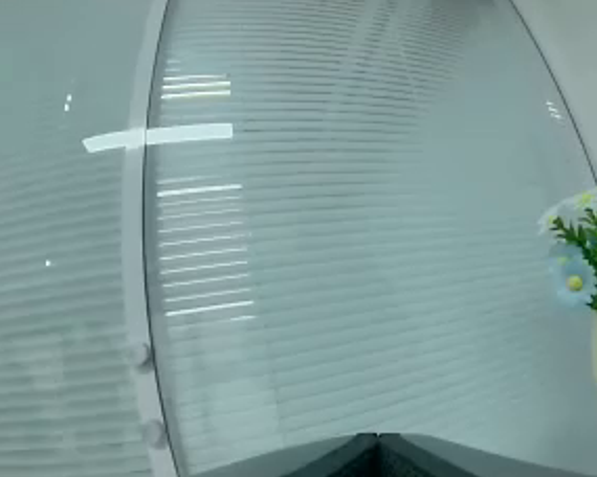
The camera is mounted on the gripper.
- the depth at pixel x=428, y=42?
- It's about 65.9cm away.
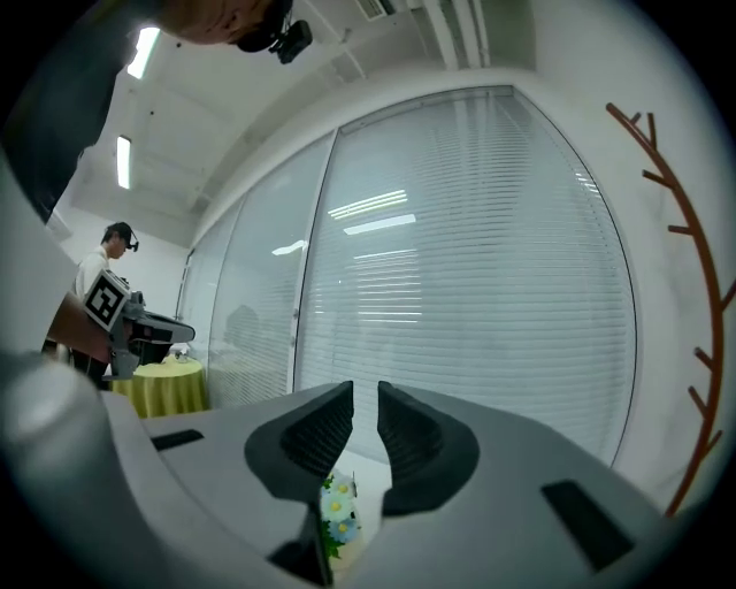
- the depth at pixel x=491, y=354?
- It's about 33.8cm away.
